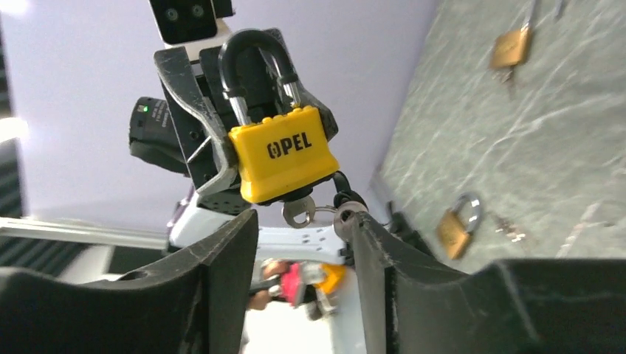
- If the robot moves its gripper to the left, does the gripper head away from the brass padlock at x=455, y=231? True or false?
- true
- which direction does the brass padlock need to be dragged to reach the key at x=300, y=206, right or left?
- left
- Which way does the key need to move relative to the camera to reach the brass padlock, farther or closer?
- farther
